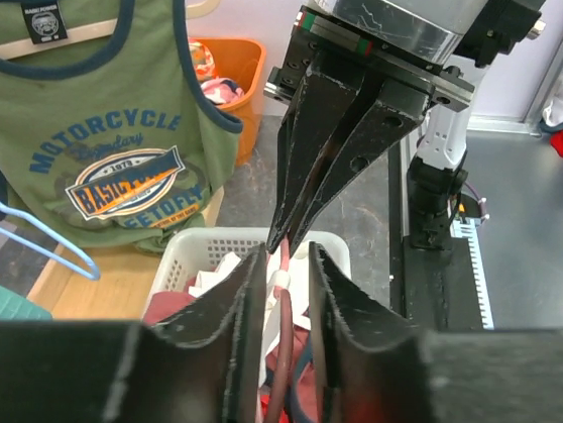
* **the surface at (288, 413) to the surface at (407, 180) straight line:** 49 cm
* **more distant: the surface at (116, 166) or the surface at (407, 180):** the surface at (407, 180)
* **the surface at (391, 184) observed depth:** 79 cm
